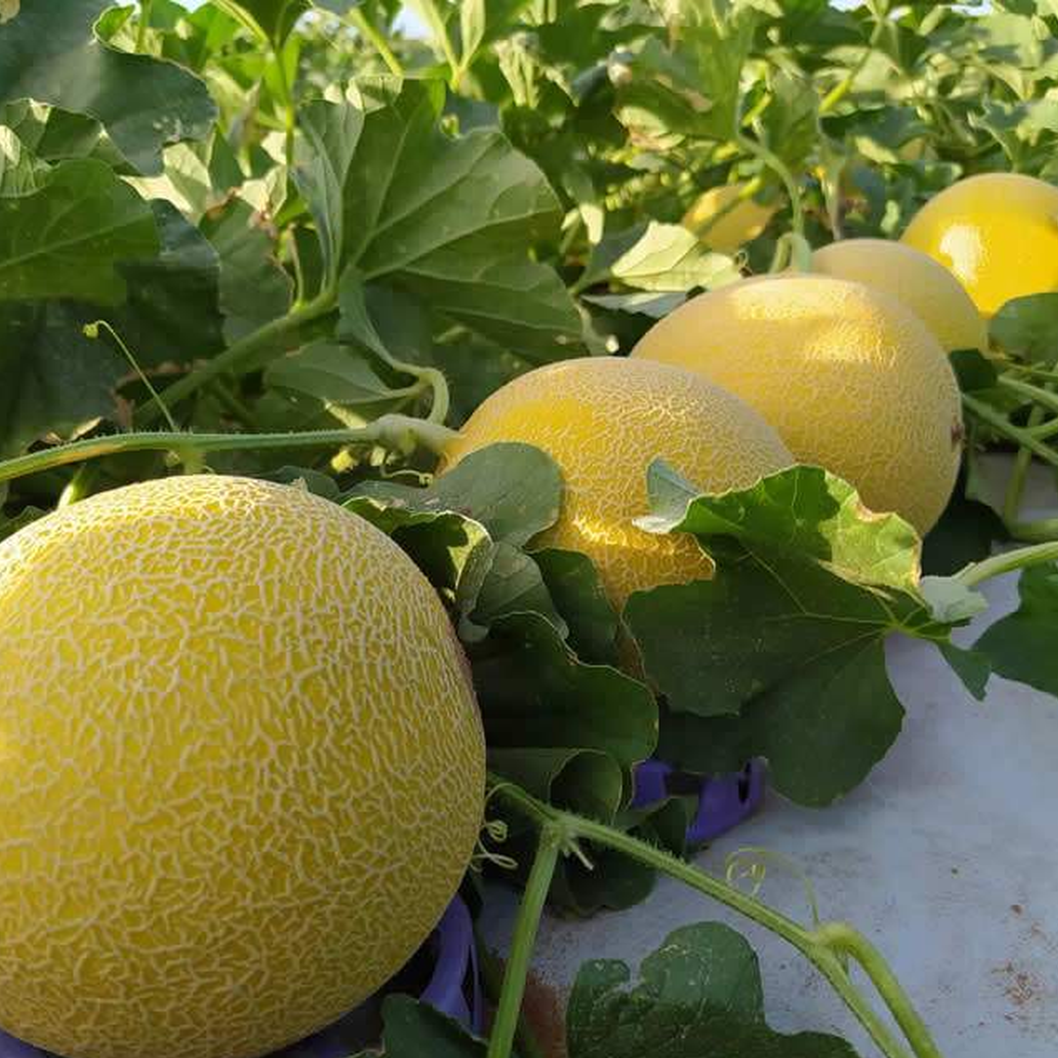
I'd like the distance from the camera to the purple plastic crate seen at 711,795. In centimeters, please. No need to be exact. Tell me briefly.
Approximately 76 cm.
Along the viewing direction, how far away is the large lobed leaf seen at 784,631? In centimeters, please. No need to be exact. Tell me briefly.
It's roughly 72 cm from the lens.
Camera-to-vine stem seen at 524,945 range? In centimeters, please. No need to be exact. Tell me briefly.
About 61 cm from the camera.
